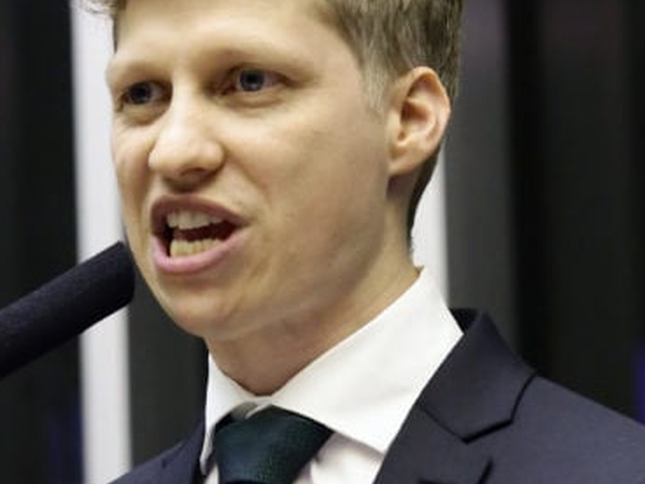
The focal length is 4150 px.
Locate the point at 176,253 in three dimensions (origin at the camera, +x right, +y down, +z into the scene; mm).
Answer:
(-110, 9, 3129)

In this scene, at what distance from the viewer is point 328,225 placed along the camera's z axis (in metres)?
3.12

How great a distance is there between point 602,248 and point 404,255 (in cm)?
397

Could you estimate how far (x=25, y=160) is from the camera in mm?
7707

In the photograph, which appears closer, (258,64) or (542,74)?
(258,64)

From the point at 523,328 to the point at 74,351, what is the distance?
838mm

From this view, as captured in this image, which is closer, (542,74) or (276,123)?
(276,123)

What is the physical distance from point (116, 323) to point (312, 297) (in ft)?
14.2

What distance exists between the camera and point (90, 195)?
24.7 feet

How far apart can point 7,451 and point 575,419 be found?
15.2 feet

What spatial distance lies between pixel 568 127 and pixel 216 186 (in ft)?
13.9

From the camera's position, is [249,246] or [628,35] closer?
[249,246]

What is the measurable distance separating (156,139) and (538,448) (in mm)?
372

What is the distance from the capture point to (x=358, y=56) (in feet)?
10.4

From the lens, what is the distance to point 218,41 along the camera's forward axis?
3.11m

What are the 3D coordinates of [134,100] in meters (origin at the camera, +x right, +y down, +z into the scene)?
(-0.15, -0.11, 3.26)

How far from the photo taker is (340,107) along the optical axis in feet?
10.3

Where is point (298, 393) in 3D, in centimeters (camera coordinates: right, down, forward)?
(-2, 12, 320)

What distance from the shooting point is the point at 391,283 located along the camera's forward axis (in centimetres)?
325

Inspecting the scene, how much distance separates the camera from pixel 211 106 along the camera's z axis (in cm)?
312

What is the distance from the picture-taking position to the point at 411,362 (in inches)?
126
